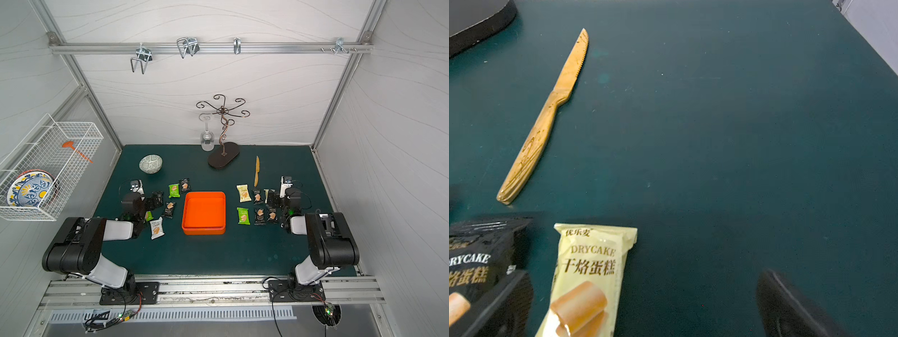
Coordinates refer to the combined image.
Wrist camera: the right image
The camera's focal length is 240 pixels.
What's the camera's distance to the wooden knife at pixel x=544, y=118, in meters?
0.21 metres

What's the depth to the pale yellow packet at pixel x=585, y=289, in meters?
0.13 metres

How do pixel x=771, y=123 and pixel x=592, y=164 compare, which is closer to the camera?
pixel x=592, y=164

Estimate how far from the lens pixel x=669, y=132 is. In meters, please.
0.22 metres

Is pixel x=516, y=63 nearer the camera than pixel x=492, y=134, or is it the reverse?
pixel x=492, y=134

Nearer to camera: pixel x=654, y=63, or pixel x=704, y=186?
pixel x=704, y=186

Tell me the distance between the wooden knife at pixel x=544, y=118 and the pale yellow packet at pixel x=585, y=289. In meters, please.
0.15 metres

